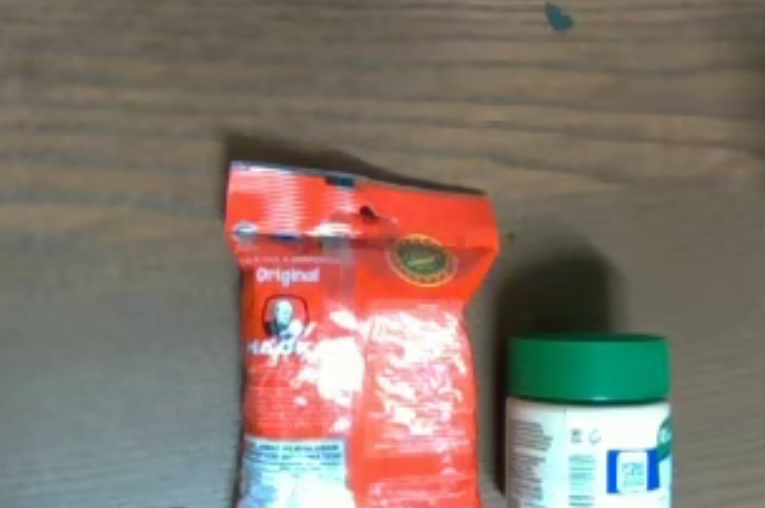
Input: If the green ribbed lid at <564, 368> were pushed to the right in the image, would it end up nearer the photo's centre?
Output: no
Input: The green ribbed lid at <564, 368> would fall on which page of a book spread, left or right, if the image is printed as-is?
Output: right
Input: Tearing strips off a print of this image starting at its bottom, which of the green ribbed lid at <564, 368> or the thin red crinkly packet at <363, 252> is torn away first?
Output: the green ribbed lid
